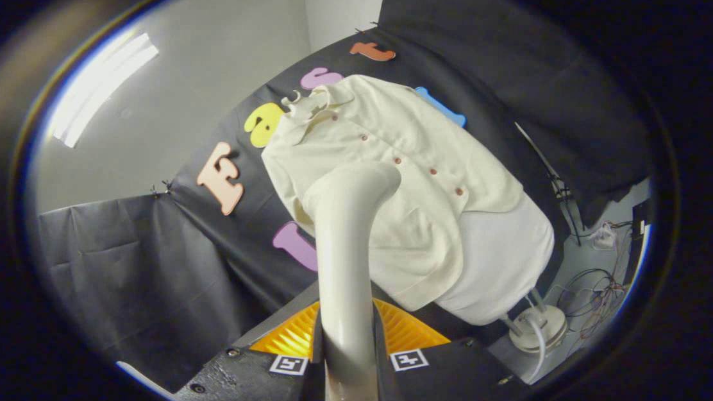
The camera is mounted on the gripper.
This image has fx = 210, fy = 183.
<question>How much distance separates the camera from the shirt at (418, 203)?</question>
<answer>About 39.9 centimetres.</answer>
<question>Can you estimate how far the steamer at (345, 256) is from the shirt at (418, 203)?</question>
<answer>About 30.9 centimetres.</answer>
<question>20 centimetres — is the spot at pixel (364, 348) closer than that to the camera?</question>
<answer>Yes.</answer>
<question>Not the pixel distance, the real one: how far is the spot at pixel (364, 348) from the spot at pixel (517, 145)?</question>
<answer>About 104.3 centimetres.</answer>
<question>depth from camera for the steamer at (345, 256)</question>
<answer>About 11.9 centimetres.</answer>
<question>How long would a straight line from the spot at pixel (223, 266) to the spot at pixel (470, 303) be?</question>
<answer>About 83.5 centimetres.</answer>
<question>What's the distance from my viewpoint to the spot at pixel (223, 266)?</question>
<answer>About 67.1 centimetres.</answer>
